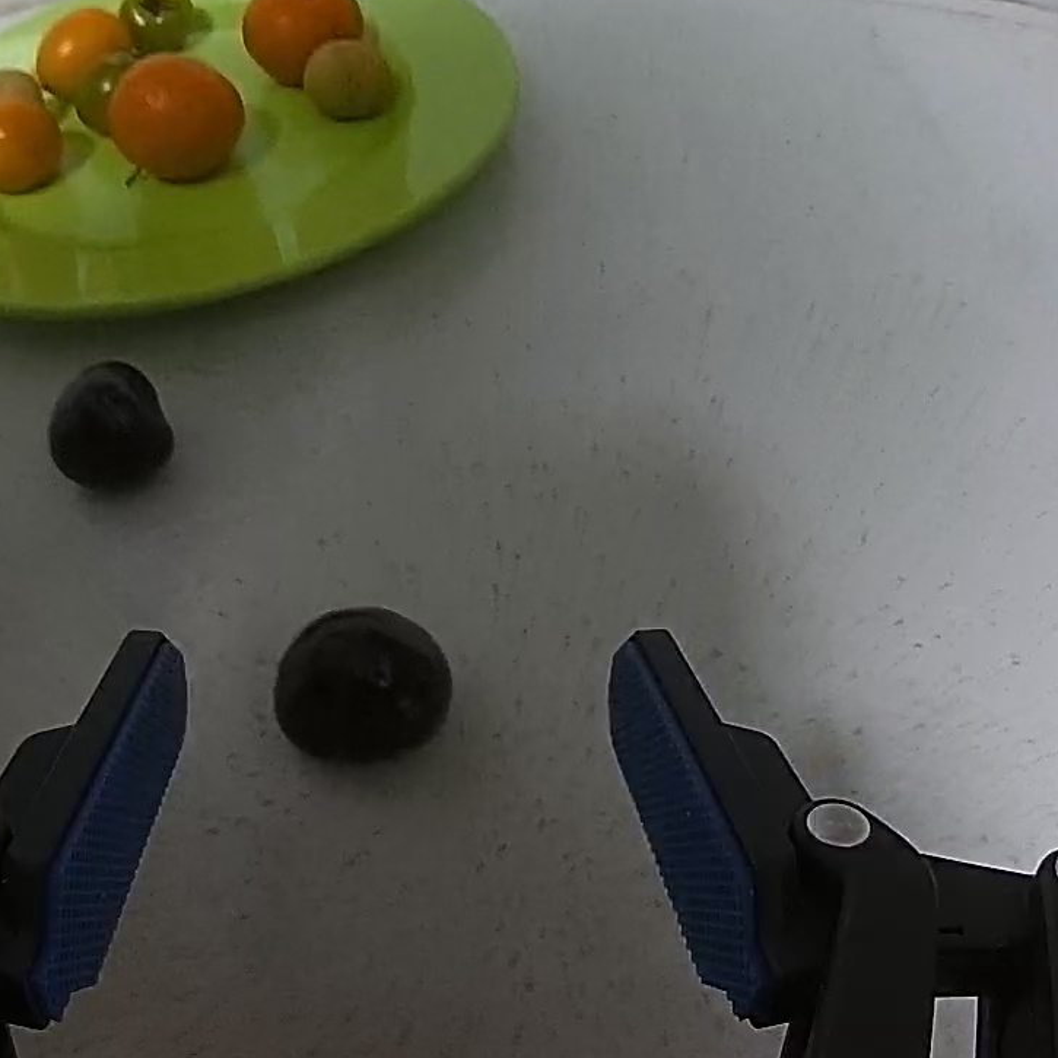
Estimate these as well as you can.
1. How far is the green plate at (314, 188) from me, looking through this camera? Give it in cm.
Approximately 25.1 cm
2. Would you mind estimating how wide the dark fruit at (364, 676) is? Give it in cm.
Approximately 2.9 cm
